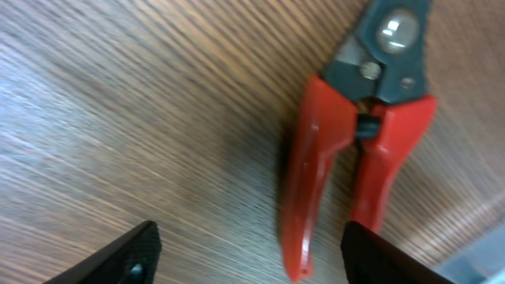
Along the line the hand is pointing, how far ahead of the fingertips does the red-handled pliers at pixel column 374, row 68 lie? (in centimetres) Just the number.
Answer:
1.7
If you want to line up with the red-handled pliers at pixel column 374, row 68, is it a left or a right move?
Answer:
right
